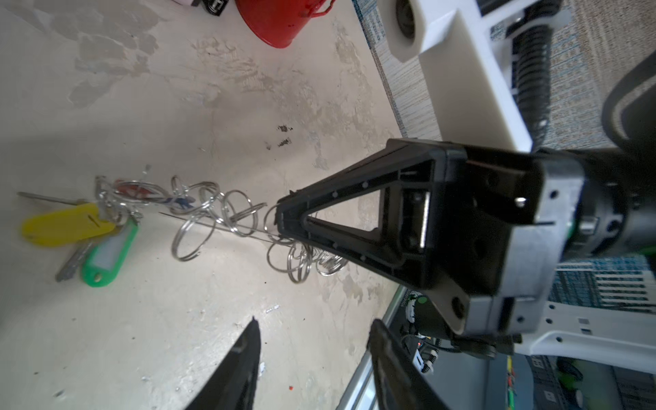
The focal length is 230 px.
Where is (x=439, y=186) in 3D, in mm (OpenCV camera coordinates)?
(54, -5, 99)

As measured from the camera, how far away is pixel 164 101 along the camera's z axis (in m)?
0.21

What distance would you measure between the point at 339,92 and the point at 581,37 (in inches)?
16.09

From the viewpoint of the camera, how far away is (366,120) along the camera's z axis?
45.6 centimetres

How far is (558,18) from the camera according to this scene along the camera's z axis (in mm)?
95

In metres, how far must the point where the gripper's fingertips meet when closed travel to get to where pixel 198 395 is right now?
0.04

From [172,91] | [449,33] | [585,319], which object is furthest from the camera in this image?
[585,319]

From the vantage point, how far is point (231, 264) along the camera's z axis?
0.22 m

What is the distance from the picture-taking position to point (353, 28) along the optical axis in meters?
0.50

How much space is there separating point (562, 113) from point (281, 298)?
0.58m

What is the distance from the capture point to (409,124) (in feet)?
1.98

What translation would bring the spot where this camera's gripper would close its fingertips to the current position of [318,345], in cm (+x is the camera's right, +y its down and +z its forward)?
(0.5, 11.2, 17.7)

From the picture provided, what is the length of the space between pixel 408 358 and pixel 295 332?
0.682ft

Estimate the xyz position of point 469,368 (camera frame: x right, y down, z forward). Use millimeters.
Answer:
(364, 376, 540)

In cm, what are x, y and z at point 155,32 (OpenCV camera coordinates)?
(-15.0, -14.7, 21.7)

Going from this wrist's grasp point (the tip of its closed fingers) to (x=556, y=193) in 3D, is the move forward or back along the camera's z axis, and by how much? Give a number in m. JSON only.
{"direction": "back", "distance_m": 0.021}

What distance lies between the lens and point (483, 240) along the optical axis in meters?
0.09

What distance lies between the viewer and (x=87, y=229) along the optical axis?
0.492ft

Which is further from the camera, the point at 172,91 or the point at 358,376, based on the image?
the point at 358,376

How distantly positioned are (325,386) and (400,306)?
186 millimetres

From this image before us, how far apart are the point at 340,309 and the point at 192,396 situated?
0.594 feet

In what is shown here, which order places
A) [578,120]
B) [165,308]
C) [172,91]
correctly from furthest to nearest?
1. [578,120]
2. [172,91]
3. [165,308]

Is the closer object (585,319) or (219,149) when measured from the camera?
(219,149)

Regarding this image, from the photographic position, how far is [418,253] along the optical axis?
108 millimetres

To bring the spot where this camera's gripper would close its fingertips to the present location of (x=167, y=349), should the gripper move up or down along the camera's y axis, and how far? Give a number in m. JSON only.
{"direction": "down", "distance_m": 0.058}

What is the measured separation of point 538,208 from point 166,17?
1.038 feet
